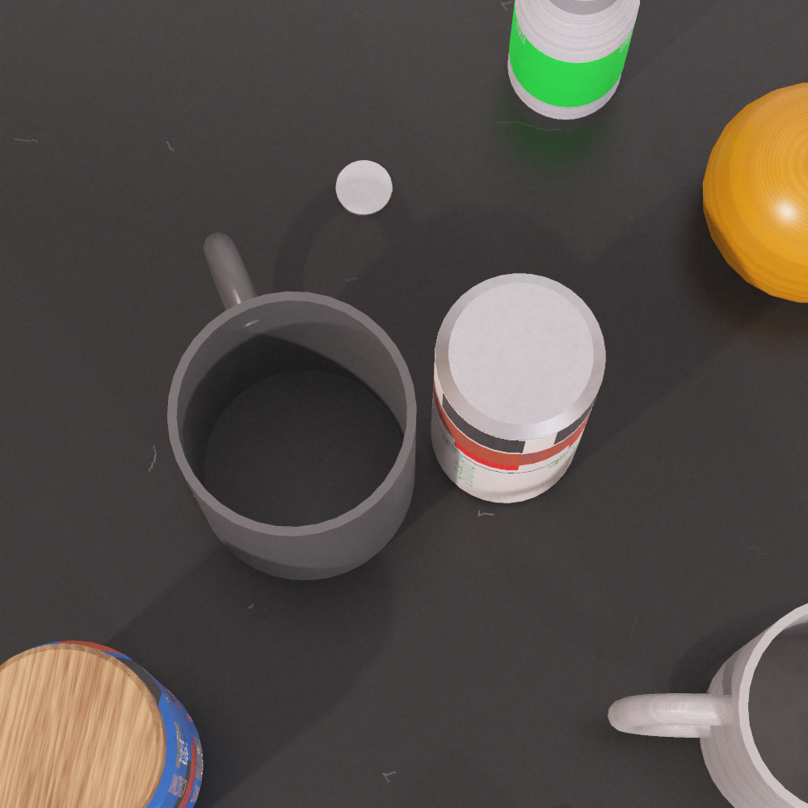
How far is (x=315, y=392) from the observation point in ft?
2.96

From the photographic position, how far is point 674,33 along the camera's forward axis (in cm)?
93.1

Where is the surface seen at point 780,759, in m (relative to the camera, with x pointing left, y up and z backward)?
(-0.132, -0.125, -0.875)

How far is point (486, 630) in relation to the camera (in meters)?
0.89

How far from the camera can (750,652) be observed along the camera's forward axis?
0.79 meters

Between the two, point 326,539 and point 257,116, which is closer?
point 326,539

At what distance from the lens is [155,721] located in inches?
29.76

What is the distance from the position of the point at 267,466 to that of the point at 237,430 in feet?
0.06

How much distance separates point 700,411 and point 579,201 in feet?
0.29

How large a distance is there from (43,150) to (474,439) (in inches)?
9.07

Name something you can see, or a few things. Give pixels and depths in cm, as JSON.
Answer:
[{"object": "coin", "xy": [364, 187], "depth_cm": 91.7}]

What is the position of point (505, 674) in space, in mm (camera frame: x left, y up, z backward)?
(-36, -96, -885)

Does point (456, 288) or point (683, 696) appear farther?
point (456, 288)

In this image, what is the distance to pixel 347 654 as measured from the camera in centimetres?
88.6

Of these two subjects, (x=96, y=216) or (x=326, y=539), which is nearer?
(x=326, y=539)

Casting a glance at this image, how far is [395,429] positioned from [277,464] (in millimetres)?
44

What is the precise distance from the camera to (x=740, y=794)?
0.84 meters

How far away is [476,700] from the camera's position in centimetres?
88.3
